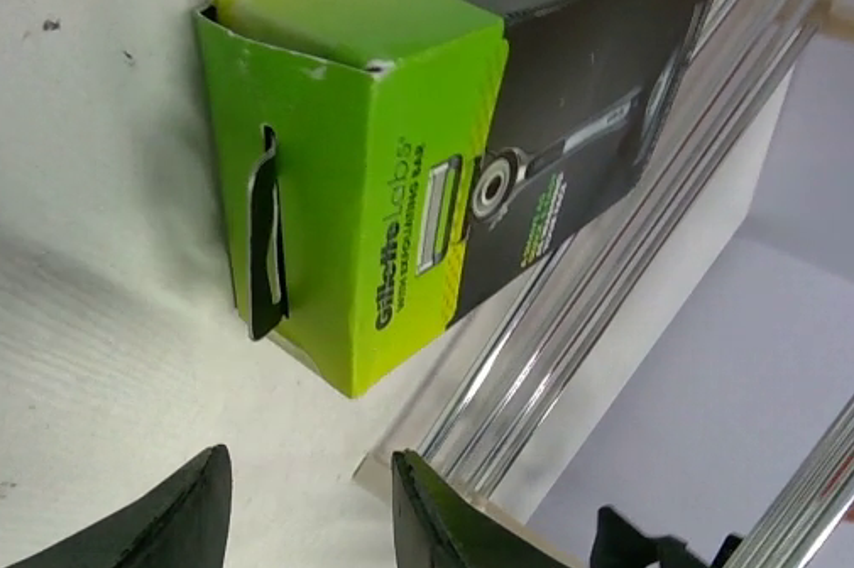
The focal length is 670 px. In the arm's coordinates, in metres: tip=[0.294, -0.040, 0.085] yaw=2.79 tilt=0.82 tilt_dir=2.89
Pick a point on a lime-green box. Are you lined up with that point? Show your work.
Lime-green box: pixel (352, 80)
Spot straight below the gripper: (118, 304)
Gap right in the picture ≈ 0.039 m
Gap up in the picture ≈ 0.065 m
Picture right, in the arm's axes = (cos(yaw), sin(yaw)) = (cos(2.79), sin(2.79)) = (-0.939, 0.344)
Picture up, in the arm's axes = (-sin(yaw), cos(yaw)) = (-0.344, -0.939)
Move = gap right * picture right + gap up * picture up = 0.039 * (-0.939, 0.344) + 0.065 * (-0.344, -0.939) = (-0.059, -0.048) m
Target = tip + move = (0.294, -0.040) + (-0.059, -0.048) = (0.235, -0.088) m
Length of the move = sqrt((-0.059)^2 + (-0.048)^2) = 0.076 m
Lined up (within 0.02 m)? 0.076 >= 0.02, so no
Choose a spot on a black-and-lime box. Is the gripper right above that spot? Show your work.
Black-and-lime box: pixel (420, 125)
Spot straight below the gripper: (118, 304)
Gap right in the picture ≈ 0.057 m
Gap up in the picture ≈ 0.051 m
Picture right, in the arm's axes = (cos(yaw), sin(yaw)) = (cos(2.79), sin(2.79)) = (-0.939, 0.344)
Picture up, in the arm's axes = (-sin(yaw), cos(yaw)) = (-0.344, -0.939)
Move = gap right * picture right + gap up * picture up = 0.057 * (-0.939, 0.344) + 0.051 * (-0.344, -0.939) = (-0.071, -0.028) m
Target = tip + move = (0.294, -0.040) + (-0.071, -0.028) = (0.223, -0.068) m
Length of the move = sqrt((-0.071)^2 + (-0.028)^2) = 0.076 m
Lined up (within 0.02 m)? 0.076 >= 0.02, so no
